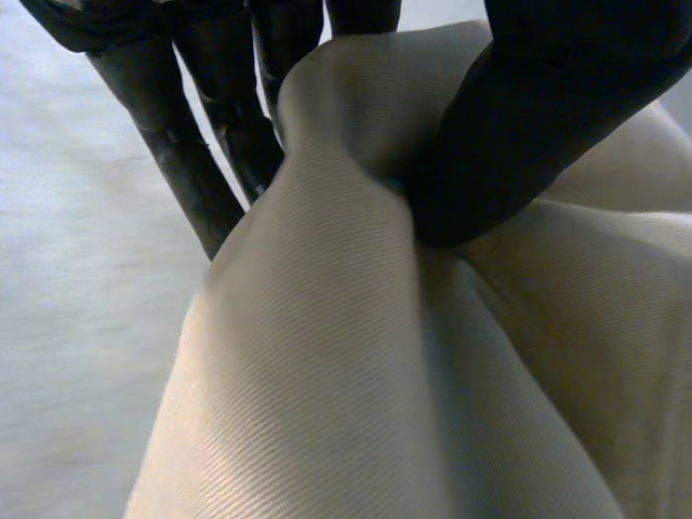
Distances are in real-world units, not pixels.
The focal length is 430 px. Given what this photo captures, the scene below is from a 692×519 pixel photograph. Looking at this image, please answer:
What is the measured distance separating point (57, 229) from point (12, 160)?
5.14 inches

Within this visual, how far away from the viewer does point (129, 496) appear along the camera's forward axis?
493mm

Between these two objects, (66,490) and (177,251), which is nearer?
(66,490)

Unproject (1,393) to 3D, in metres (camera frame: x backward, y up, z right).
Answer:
(-0.500, -0.155, -0.411)

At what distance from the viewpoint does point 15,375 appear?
51.0cm

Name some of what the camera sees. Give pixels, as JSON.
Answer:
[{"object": "cloth", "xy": [323, 368]}]

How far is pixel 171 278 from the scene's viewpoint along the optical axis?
60.2 centimetres

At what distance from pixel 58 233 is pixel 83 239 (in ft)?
0.11

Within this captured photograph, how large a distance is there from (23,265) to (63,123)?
9.27 inches

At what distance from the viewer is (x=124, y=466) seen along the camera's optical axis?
1.652ft

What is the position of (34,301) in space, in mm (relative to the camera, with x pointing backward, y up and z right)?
(-547, -49, -407)

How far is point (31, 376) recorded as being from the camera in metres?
0.51

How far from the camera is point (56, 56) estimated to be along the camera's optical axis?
68.8cm

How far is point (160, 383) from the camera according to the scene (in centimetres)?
54.8

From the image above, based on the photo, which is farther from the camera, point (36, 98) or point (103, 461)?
point (36, 98)

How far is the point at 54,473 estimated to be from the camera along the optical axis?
0.48 meters

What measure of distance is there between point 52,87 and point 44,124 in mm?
74

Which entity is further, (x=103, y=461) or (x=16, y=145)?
(x=16, y=145)
